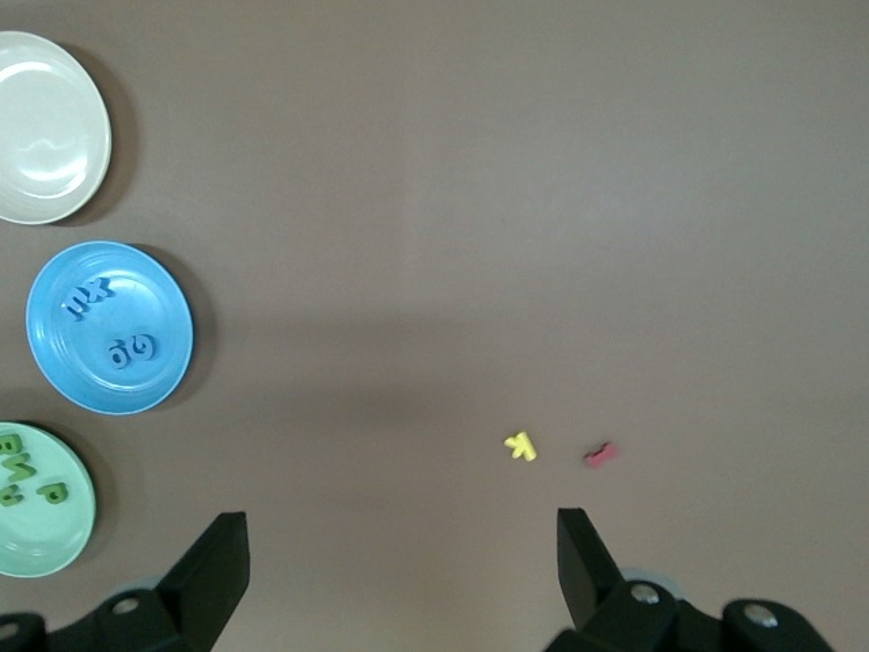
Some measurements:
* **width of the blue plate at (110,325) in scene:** 19.3 centimeters.
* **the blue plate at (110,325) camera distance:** 60.6 centimeters.
